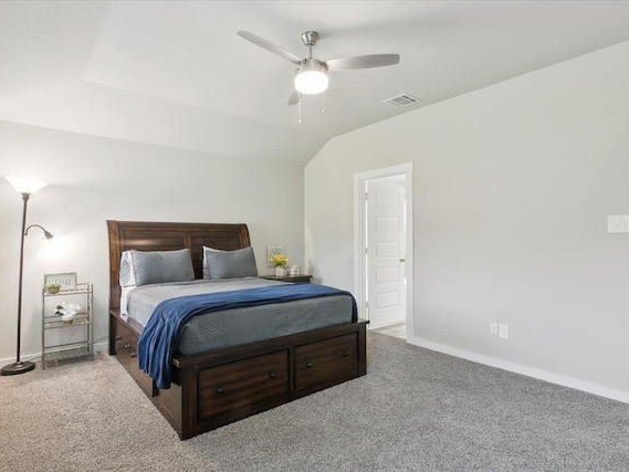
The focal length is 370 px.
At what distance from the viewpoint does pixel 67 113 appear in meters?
3.72

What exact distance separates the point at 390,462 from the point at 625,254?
7.56ft

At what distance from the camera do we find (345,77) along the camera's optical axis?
3.33m

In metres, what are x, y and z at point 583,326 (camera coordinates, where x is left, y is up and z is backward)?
(-2.17, -0.73, -2.96)

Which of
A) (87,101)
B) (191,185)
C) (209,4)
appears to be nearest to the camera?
(209,4)

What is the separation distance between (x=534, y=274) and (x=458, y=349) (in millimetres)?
1118

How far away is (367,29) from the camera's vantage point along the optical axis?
2.56 m

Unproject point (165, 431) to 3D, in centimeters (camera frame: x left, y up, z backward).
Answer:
(96, -126, -243)

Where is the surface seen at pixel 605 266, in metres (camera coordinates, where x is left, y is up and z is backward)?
(-2.25, -0.24, -2.83)

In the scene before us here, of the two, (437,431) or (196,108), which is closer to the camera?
(437,431)

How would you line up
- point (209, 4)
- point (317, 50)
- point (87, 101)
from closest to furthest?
point (209, 4), point (317, 50), point (87, 101)

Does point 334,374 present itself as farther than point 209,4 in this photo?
Yes

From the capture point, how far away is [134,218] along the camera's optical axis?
4.42m

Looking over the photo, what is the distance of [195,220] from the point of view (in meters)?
4.87

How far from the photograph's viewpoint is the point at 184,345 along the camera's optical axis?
2.41 meters

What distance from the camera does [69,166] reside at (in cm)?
402

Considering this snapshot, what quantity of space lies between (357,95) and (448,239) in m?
1.76

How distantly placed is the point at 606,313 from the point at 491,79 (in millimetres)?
2195

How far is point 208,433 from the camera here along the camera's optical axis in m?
2.40

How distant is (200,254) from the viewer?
4.75 metres

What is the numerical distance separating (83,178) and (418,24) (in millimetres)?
3676

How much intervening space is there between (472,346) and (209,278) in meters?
3.01

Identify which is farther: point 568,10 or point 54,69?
point 54,69
